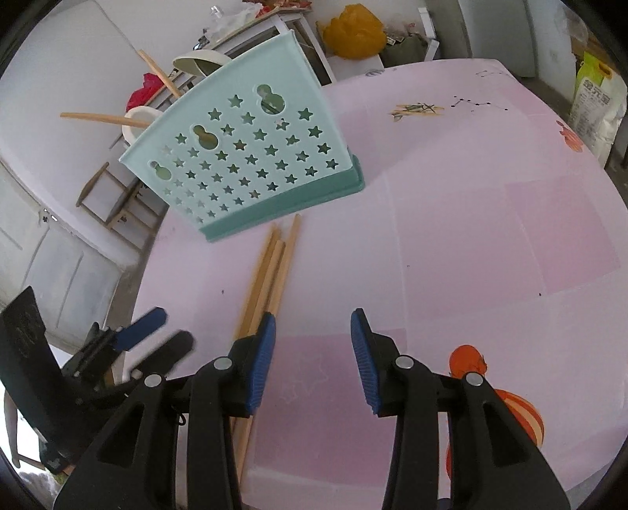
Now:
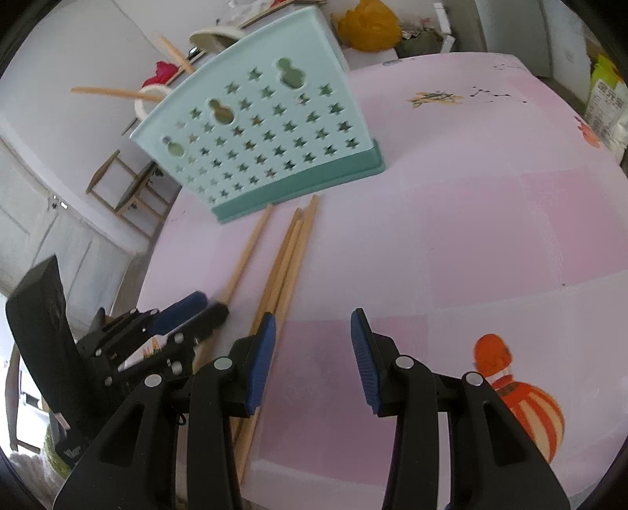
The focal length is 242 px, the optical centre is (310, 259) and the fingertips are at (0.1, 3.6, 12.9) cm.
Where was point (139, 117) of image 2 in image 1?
[127, 139]
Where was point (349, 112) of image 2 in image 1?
[328, 135]
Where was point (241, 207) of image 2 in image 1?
[228, 226]
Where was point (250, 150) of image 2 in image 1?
[234, 173]
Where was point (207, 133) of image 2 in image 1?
[193, 158]
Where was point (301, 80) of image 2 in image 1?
[280, 105]
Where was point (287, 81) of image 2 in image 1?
[267, 107]
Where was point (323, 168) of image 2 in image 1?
[305, 188]
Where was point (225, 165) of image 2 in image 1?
[211, 187]
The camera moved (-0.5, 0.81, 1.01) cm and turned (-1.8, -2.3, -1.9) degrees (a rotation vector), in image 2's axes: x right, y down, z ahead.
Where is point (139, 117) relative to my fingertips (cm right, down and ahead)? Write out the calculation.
Same point in image 1: (127, 139)
Lens distortion: too large to triangulate
Estimated depth: about 15.3 cm
Right of the camera: about -15.9 cm
Down from the camera: about -13.2 cm
From the fingertips = (right, down, depth) - fingertips = (-15.9, -13.2, 15.3) - (0.1, 3.6, 12.9) = (-16.0, -16.8, 2.4) cm
Between the fingers? no
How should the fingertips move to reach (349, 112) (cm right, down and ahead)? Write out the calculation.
Same point in image 1: (328, 135)
Lens distortion: too large to triangulate
Estimated depth: about 14.8 cm
Right of the camera: about 2.8 cm
Down from the camera: about -10.5 cm
From the fingertips = (right, down, depth) - fingertips = (2.8, -10.5, 14.8) - (0.1, 3.6, 12.9) = (2.7, -14.1, 1.9) cm
Between the fingers? no
